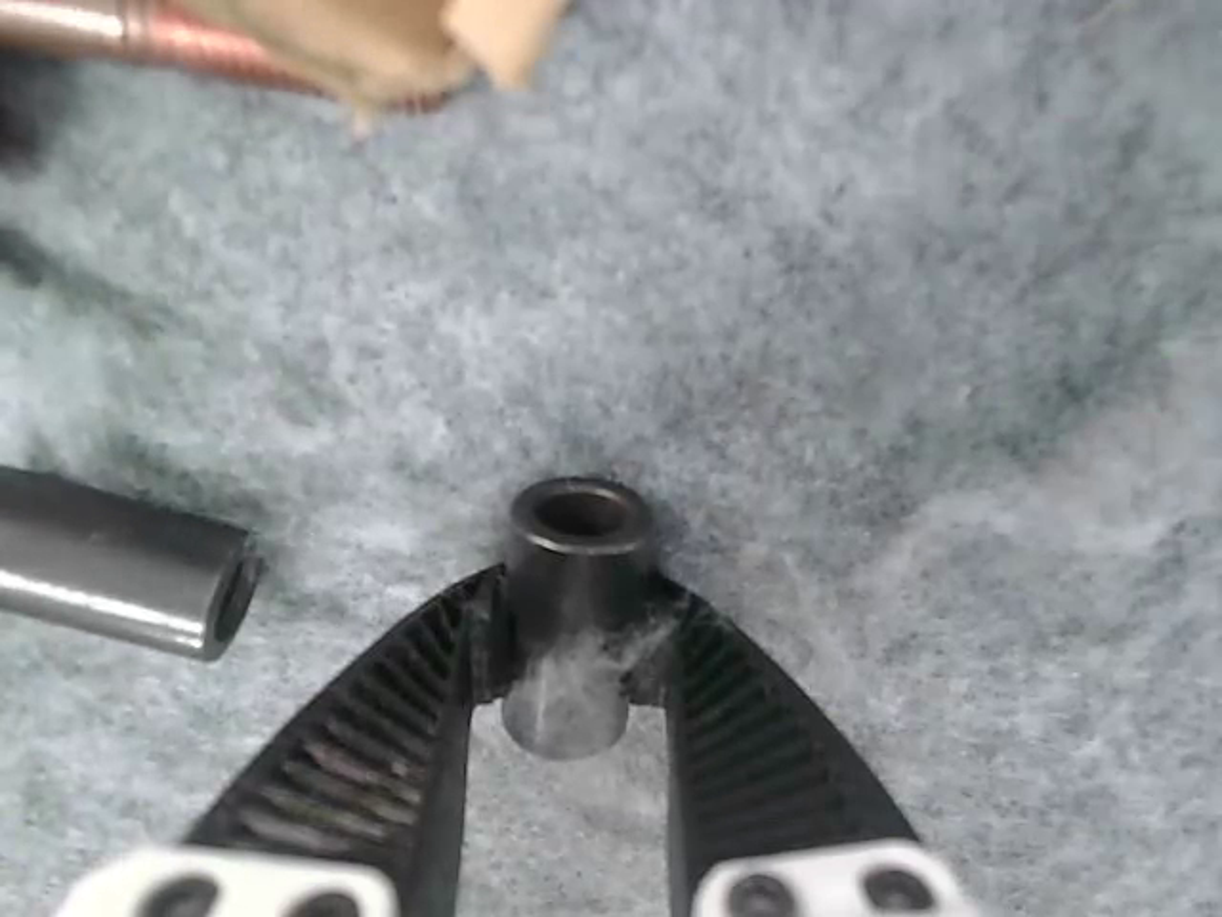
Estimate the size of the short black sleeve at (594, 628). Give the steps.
Physical span: about 3.7 cm
Opposite edges: (589, 755), (600, 478)
Span in pixels = sqrt((600 - 589)^2 + (755 - 478)^2) = 277 px
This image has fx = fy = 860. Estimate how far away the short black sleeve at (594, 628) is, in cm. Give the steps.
Distance = focal length * physical span / span in pixels = 860 * 3.7 / 277 = 11.5 cm
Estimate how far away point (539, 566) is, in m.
0.10
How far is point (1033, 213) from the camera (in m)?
0.10
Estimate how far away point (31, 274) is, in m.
0.10
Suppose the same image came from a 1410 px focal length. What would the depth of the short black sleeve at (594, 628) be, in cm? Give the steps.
Distance = focal length * physical span / span in pixels = 1410 * 3.7 / 277 = 18.8 cm
